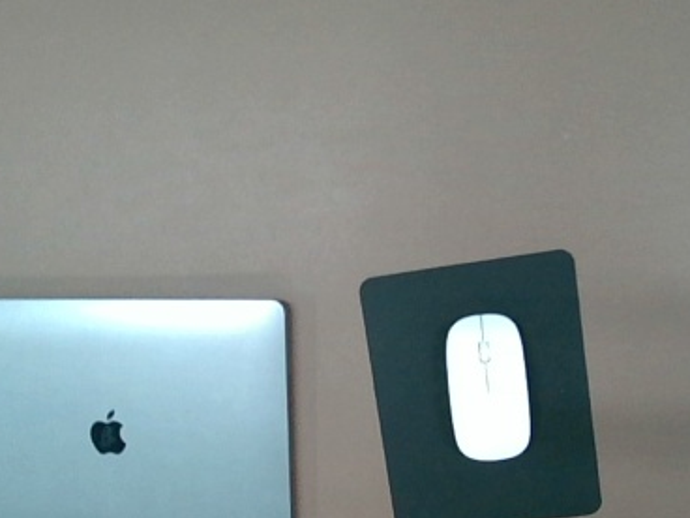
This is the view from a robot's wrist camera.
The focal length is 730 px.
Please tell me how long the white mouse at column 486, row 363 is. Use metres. 0.11
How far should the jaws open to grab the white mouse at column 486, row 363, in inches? 2
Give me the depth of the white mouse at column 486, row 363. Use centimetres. 54
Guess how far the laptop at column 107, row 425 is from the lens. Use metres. 0.59
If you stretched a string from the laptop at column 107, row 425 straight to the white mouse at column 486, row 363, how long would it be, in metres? 0.31
